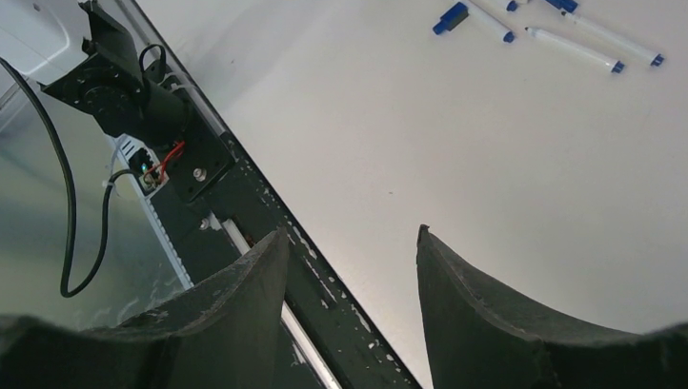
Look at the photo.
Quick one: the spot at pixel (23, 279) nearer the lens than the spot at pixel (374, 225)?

No

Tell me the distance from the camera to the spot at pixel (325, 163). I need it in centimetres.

The range from the camera to the spot at pixel (325, 163) is 39.5cm.

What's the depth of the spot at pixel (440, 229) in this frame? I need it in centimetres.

The spot at pixel (440, 229) sits 33.7cm from the camera.

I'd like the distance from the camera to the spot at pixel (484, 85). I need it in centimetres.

The estimated depth of the spot at pixel (484, 85) from the camera is 35.3cm.

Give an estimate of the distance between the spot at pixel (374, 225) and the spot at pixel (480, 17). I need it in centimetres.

The spot at pixel (374, 225) and the spot at pixel (480, 17) sit about 21.3cm from each other.

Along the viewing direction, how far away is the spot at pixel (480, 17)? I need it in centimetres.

Looking through the camera, the spot at pixel (480, 17) is about 36.8cm away.

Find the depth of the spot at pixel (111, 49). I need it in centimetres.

The camera is separated from the spot at pixel (111, 49) by 35.1cm.

